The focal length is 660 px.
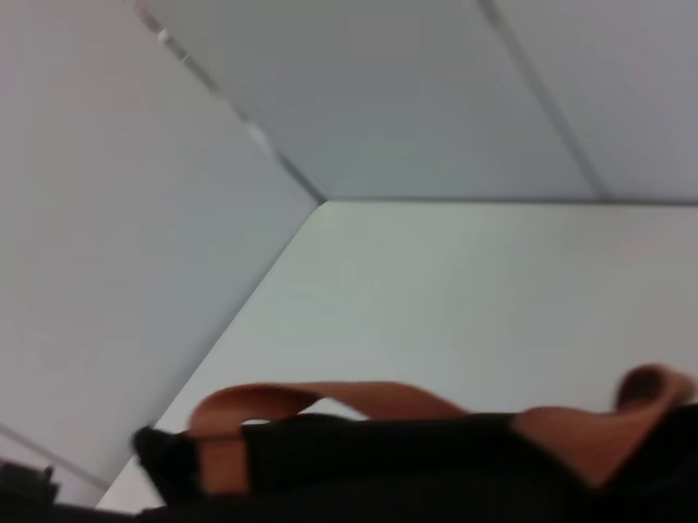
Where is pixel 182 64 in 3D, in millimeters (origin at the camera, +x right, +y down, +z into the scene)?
(-185, -212, 710)

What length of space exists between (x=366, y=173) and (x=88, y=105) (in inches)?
11.28

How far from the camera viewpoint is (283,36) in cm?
57.5

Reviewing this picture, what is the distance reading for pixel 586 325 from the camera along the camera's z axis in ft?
1.426

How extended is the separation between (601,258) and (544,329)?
6.5 cm

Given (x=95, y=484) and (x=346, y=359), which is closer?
(x=346, y=359)

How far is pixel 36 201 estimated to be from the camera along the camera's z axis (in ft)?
2.133

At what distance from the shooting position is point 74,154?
2.178 feet

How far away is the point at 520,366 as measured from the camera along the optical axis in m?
0.448

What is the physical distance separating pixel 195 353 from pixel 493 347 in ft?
1.328

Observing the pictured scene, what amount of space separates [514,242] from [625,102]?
0.507 ft

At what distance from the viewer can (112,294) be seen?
702mm

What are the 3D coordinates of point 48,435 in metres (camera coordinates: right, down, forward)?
(-0.315, 0.177, 0.682)

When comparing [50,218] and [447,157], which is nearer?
[447,157]

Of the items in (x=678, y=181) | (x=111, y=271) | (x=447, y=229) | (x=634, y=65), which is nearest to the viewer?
(x=634, y=65)

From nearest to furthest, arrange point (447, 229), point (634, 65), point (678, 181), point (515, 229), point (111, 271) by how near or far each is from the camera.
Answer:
point (634, 65), point (678, 181), point (515, 229), point (447, 229), point (111, 271)

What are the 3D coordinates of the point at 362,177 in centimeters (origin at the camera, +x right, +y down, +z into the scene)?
(0.7, -9.2, 70.7)

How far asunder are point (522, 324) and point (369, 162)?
271 millimetres

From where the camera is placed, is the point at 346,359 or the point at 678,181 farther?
the point at 346,359

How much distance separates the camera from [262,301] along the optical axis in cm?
75.4

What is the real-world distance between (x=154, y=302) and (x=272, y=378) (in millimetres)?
180

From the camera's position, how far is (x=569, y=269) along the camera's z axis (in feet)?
1.564

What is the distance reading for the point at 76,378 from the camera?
692mm
